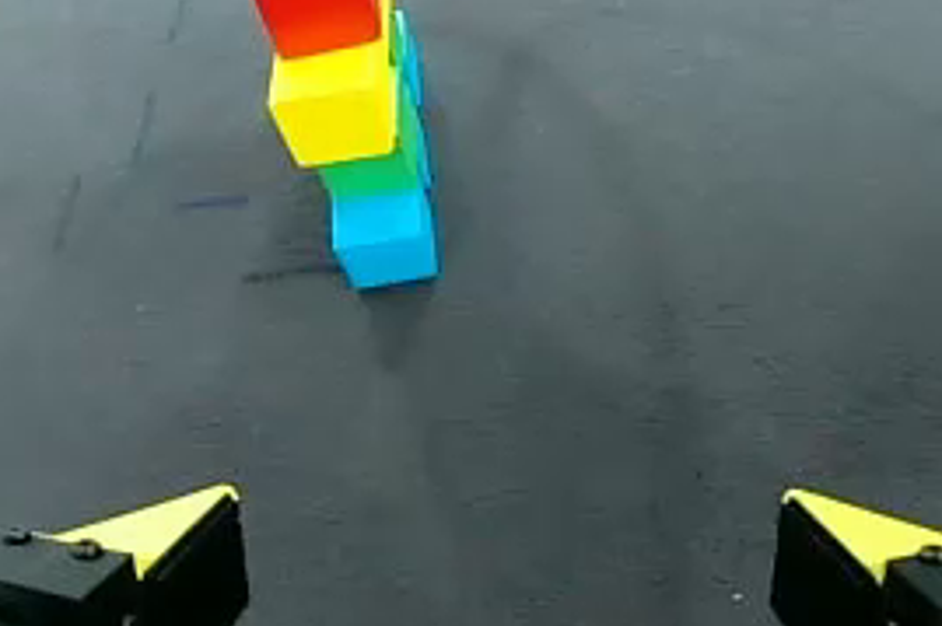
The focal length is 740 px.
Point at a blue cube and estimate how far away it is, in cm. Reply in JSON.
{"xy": [383, 232], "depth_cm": 24.1}
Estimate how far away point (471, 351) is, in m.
0.247
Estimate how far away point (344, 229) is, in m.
0.241
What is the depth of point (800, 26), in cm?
30.9
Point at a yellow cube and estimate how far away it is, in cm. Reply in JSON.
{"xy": [337, 103], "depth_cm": 19.7}
